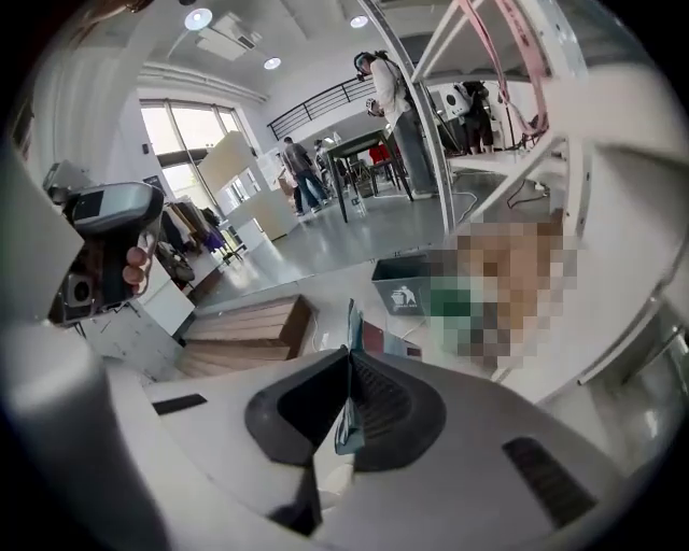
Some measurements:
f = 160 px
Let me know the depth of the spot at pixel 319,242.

150.0 cm

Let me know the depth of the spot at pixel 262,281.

126.7 cm

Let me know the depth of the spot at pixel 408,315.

82.3 cm

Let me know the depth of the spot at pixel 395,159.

131.4 cm

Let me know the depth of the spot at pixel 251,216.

247.3 cm

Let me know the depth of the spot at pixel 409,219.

118.6 cm

